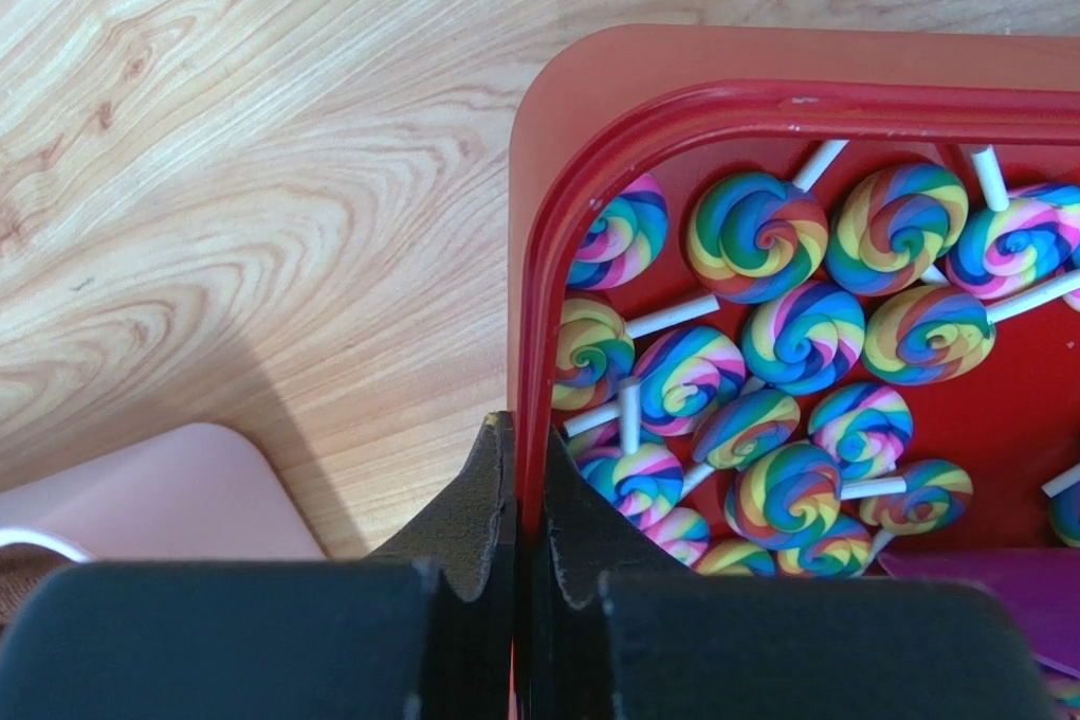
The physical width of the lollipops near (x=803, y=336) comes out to 0.03 m.
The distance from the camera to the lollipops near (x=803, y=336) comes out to 0.16 m.
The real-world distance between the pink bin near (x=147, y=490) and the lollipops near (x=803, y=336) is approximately 0.20 m.
